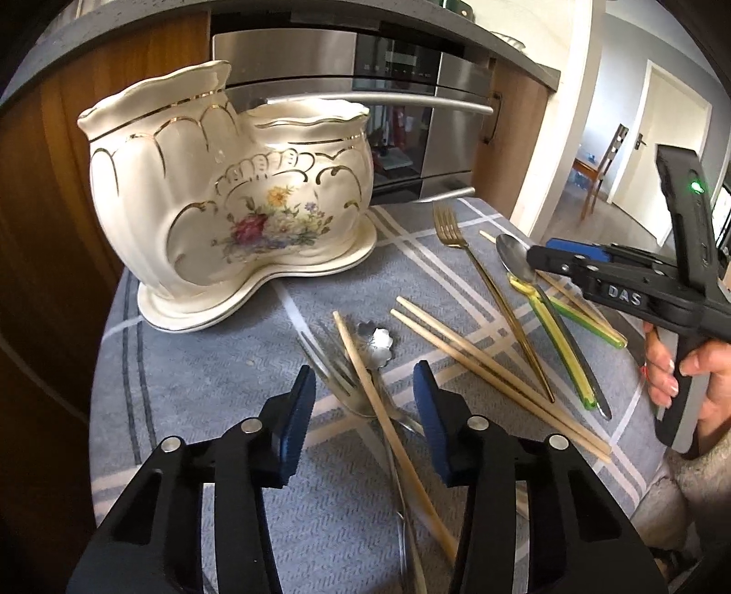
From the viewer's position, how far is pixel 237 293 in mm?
155

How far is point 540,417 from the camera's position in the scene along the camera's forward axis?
0.137 meters

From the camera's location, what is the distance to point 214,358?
150 millimetres

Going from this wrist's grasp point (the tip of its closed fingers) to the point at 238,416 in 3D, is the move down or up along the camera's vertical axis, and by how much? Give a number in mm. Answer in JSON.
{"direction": "down", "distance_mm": 25}

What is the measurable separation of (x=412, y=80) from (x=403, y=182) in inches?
8.27

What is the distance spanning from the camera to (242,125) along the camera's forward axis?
0.359 ft

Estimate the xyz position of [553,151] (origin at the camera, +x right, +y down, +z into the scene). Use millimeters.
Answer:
(657, -531, 721)

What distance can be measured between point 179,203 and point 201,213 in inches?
0.48

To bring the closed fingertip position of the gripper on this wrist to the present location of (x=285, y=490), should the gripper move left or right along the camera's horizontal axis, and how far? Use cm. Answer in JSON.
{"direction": "left", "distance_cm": 3.7}

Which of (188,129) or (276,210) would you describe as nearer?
(188,129)

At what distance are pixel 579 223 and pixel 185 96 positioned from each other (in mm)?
2248

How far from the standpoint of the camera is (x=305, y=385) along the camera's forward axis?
0.104m

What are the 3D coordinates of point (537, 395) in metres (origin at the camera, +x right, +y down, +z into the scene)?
(0.109, 0.059, 0.148)

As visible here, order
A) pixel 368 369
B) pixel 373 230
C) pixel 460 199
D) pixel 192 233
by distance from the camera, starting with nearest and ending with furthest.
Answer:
pixel 192 233 < pixel 368 369 < pixel 373 230 < pixel 460 199

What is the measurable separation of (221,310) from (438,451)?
0.439 ft

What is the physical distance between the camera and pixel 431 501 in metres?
0.108

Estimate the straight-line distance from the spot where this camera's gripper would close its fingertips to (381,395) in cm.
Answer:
2.3

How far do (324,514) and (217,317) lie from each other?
11.9cm

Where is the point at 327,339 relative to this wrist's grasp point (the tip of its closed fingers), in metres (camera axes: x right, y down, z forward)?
(-0.023, -0.012, 0.038)

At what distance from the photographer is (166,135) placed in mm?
75

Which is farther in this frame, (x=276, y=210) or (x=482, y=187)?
(x=482, y=187)

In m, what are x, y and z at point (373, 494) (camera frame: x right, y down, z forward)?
(0.003, 0.090, 0.110)

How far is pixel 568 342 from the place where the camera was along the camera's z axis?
173 mm

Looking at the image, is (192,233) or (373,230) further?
(373,230)

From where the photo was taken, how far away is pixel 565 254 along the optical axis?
159 millimetres

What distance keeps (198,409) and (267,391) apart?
43 mm

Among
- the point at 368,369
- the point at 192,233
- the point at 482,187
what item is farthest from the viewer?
the point at 482,187
